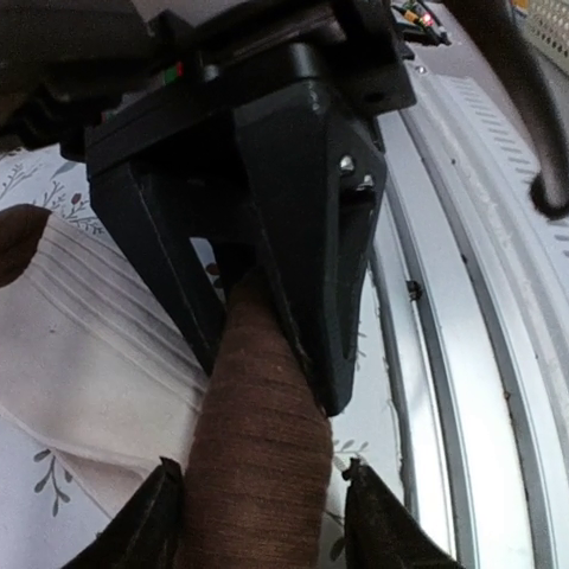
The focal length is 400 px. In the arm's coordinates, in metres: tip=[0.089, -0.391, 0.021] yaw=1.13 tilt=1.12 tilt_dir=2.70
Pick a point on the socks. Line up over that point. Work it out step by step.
Socks: pixel (65, 344)
Going straight down, the gripper lands at: (264, 483)
Offset right in the image: about -0.073 m
Offset up in the image: about 0.047 m
Image right, in the arm's axes = (cos(yaw), sin(yaw)) = (cos(1.13), sin(1.13)) = (0.427, 0.904)
Image up, in the arm's axes = (-sin(yaw), cos(yaw)) = (-0.904, 0.427)
Move = offset right * image right + offset up * image up = -0.073 * (0.427, 0.904) + 0.047 * (-0.904, 0.427) = (-0.074, -0.046) m
New position = tip + move = (0.089, -0.391) + (-0.074, -0.046) = (0.015, -0.437) m
Distance to move = sqrt((-0.074)^2 + (-0.046)^2) = 0.087 m
Already lined up (within 0.02 m)? 0.087 >= 0.02, so no
